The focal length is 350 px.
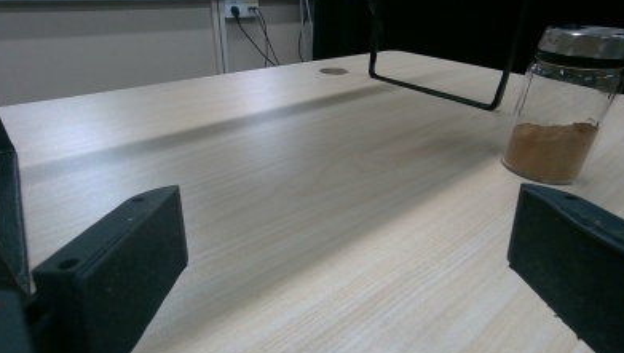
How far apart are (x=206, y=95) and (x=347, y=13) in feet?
4.25

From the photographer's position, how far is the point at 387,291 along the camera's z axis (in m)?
0.17

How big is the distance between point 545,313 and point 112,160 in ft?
1.01

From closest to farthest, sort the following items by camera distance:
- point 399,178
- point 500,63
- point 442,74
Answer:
point 399,178, point 442,74, point 500,63

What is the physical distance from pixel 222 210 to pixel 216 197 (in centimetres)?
1.6

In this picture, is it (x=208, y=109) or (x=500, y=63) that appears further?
(x=500, y=63)

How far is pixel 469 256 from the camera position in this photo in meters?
0.19

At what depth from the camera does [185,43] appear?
1.53 meters

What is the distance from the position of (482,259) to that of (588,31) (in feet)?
0.56

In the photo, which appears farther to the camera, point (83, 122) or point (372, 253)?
point (83, 122)

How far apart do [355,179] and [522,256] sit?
0.18 m

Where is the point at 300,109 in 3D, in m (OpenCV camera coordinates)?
(-0.013, -0.078, 0.401)

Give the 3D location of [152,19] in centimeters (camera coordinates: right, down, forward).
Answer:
(-65.6, -64.4, 142.1)

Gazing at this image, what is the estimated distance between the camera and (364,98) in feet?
1.47

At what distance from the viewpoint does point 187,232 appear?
8.12 inches

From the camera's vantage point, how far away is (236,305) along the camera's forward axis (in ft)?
0.53

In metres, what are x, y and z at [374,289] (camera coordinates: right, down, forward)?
(0.031, 0.056, 0.170)

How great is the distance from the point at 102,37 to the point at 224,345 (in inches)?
61.54

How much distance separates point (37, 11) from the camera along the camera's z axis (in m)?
1.22

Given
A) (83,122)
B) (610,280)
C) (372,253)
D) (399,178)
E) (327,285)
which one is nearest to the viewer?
(610,280)

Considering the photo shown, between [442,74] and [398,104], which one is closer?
[398,104]

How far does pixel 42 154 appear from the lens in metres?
0.29

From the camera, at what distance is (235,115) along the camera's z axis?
38.0 cm
